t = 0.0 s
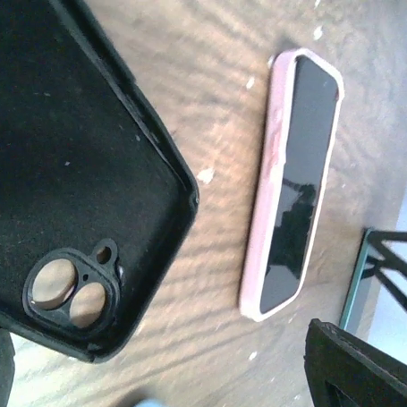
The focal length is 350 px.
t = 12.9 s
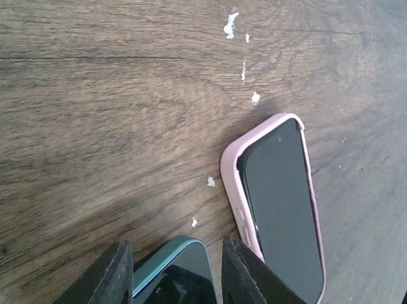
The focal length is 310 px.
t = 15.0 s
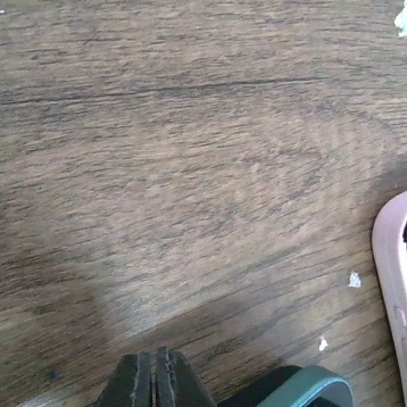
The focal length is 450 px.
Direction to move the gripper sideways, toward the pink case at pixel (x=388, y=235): right.
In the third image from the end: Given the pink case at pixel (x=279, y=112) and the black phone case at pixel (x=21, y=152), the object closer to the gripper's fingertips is the black phone case.
